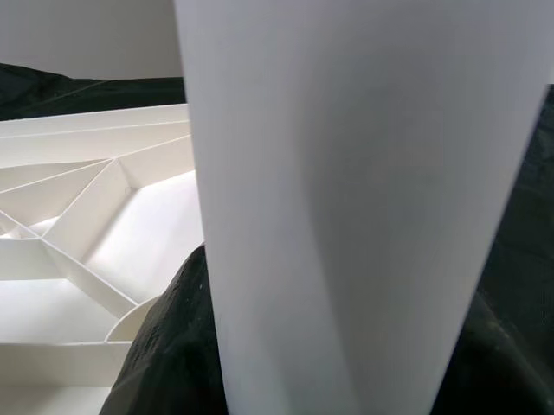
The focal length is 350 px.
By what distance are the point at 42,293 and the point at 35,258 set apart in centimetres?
3.0

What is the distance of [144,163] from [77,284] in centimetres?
13.9

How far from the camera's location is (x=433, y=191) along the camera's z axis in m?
0.048

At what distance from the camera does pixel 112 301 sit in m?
0.199

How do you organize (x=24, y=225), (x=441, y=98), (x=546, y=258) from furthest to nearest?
(x=24, y=225), (x=546, y=258), (x=441, y=98)

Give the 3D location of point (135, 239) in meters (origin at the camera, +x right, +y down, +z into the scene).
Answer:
(-0.104, 0.026, 0.257)

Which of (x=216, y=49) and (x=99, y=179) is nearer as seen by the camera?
(x=216, y=49)

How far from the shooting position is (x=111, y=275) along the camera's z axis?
0.744 feet

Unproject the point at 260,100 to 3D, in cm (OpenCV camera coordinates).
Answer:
(-0.2, -1.3, 4.4)

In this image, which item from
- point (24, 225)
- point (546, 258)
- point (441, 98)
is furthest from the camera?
point (24, 225)

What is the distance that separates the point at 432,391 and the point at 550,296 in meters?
0.173

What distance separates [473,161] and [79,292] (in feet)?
0.782

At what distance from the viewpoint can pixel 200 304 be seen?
6.2cm

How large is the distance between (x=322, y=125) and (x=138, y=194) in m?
0.301

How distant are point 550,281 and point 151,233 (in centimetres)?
25.6

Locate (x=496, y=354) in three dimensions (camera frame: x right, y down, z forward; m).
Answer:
(0.037, 0.025, 0.058)

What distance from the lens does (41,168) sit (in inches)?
14.17

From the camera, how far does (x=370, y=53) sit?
4.0cm

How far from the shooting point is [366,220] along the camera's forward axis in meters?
0.050

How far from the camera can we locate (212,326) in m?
0.061

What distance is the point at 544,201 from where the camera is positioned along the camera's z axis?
0.824ft

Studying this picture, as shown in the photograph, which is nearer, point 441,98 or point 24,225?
point 441,98
